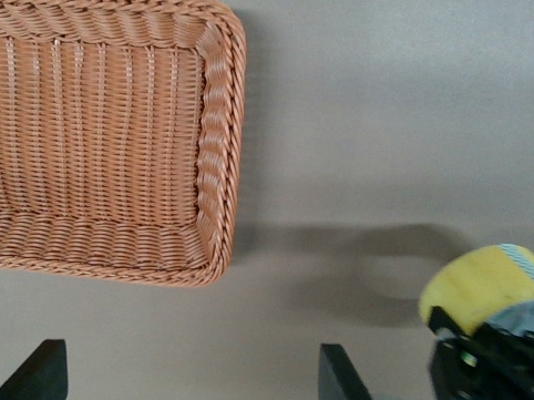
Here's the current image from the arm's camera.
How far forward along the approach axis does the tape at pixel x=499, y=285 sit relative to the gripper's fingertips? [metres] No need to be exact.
0.15
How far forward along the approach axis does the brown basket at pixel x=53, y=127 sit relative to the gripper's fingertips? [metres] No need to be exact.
0.26
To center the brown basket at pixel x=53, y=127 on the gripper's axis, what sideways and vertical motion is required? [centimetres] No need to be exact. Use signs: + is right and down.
-15, -11
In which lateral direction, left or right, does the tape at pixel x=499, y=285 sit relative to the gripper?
right
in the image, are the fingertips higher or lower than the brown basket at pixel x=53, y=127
lower
